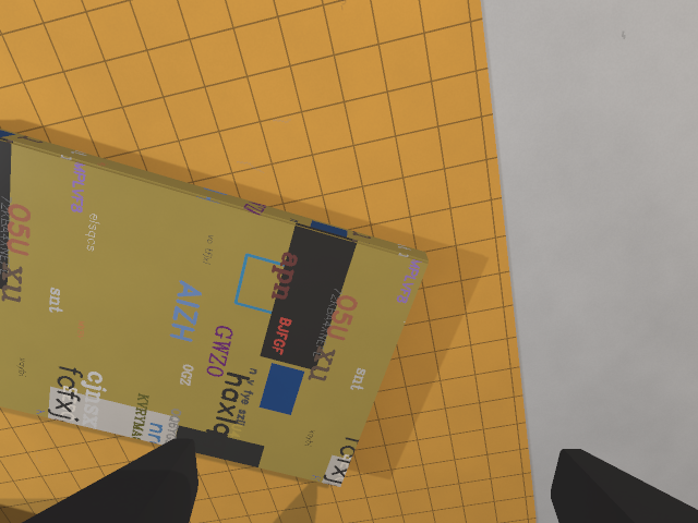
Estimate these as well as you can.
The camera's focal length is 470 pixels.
teleop check: sideways distance from claw to the book?
=> Left 79 millimetres.
I need to point straight at the surface at <25, 166>. How much left/right, how much up/down?
=> Left 139 millimetres and up 55 millimetres.
Distance the end effector must still advance to draw level with the book?
=> 105 millimetres.
Quick sanity check: is the surface at <188, 390> closer than 63 millimetres to the end effector tips?
=> No.
